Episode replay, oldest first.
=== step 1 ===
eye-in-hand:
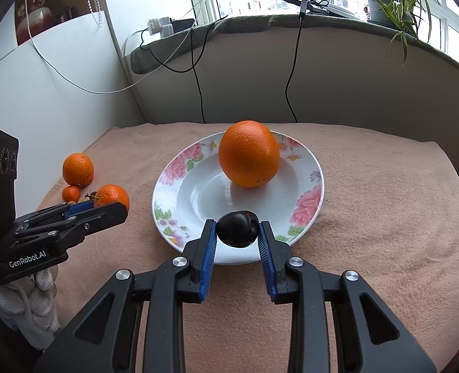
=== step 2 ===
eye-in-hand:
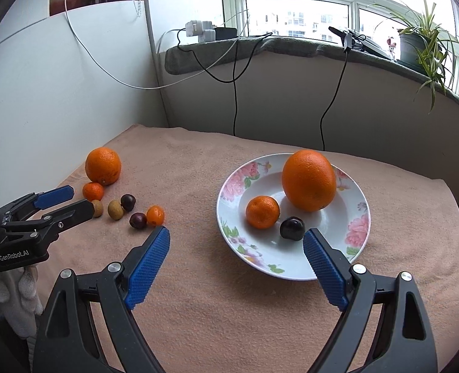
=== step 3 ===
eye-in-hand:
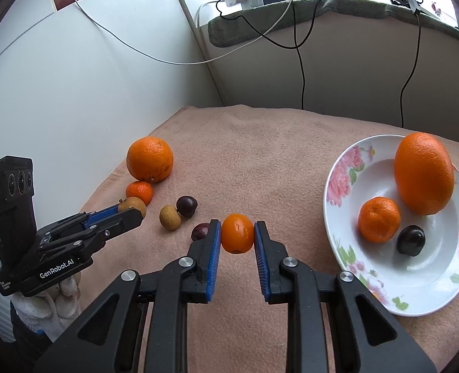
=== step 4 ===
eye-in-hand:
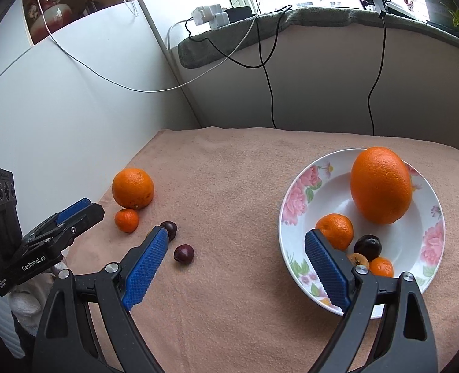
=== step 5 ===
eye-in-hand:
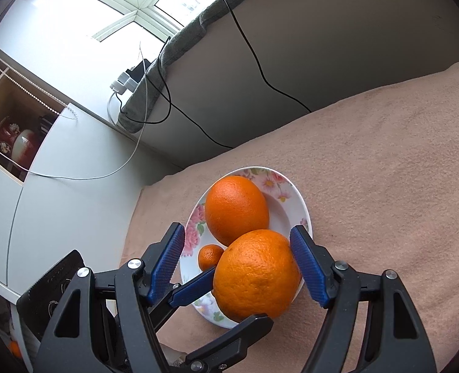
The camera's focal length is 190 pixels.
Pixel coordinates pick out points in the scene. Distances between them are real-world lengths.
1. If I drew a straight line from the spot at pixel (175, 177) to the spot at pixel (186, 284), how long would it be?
The real-world distance between the spot at pixel (175, 177) and the spot at pixel (186, 284) is approximately 31.7 cm.
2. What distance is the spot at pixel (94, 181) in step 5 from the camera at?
The distance from the camera to the spot at pixel (94, 181) in step 5 comes out to 46.5 cm.
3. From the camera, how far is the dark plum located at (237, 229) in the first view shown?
Along the camera's viewing axis, the dark plum located at (237, 229) in the first view shown is 10.8 cm out.
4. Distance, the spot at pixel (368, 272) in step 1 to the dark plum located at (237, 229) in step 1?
The distance from the spot at pixel (368, 272) in step 1 to the dark plum located at (237, 229) in step 1 is 12.8 cm.
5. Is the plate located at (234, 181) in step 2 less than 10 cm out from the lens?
no
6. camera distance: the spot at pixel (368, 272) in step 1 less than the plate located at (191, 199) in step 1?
yes
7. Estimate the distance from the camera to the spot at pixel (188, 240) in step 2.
The z-distance from the camera to the spot at pixel (188, 240) in step 2 is 21.3 cm.
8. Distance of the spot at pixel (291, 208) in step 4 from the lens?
The z-distance from the camera to the spot at pixel (291, 208) in step 4 is 17.3 cm.
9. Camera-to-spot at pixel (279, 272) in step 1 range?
The distance from the camera to the spot at pixel (279, 272) in step 1 comes out to 7.4 cm.
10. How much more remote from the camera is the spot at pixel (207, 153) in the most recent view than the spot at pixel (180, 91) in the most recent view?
Seen from the camera, the spot at pixel (207, 153) in the most recent view lies further off than the spot at pixel (180, 91) in the most recent view by about 20.7 cm.
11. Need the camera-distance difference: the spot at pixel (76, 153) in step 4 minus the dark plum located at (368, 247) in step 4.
The spot at pixel (76, 153) in step 4 sits deeper in the scene than the dark plum located at (368, 247) in step 4, by 16.3 cm.
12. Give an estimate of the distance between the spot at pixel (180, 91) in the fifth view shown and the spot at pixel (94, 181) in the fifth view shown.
Straight-line distance, the spot at pixel (180, 91) in the fifth view shown to the spot at pixel (94, 181) in the fifth view shown: 37.3 cm.
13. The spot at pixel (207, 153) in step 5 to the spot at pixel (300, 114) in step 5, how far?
The direct distance between the spot at pixel (207, 153) in step 5 and the spot at pixel (300, 114) in step 5 works out to 31.0 cm.
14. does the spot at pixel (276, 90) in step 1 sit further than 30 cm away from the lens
yes
